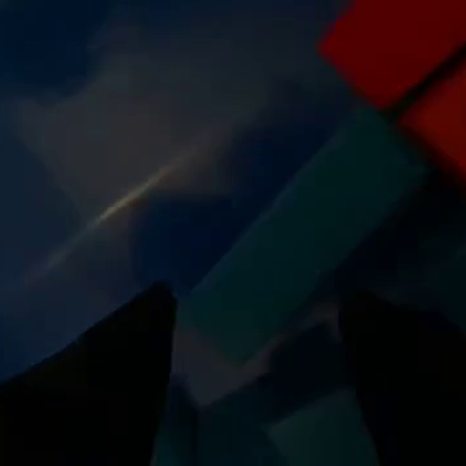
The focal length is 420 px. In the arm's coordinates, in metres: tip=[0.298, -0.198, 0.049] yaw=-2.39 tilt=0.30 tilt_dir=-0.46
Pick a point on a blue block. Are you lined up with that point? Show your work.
Blue block: at (295, 246)
Spot straight below the gripper: (255, 294)
Offset right in the picture ≈ 0.011 m
Offset up in the picture ≈ 0.015 m
Picture right, in the arm's axes = (cos(yaw), sin(yaw)) = (cos(-2.39), sin(-2.39)) = (-0.731, -0.683)
Picture up, in the arm's axes = (-sin(yaw), cos(yaw)) = (0.683, -0.731)
Move = offset right × picture right + offset up × picture up = 0.011 × (-0.731, -0.683) + 0.015 × (0.683, -0.731) = (0.002, -0.018) m
Goal = tip + move = (0.298, -0.198) + (0.002, -0.018) = (0.300, -0.216) m
Distance to move = √(0.002² + (-0.018)²) = 0.018 m
Lined up (within 0.02 m)? 0.018 < 0.02, so yes
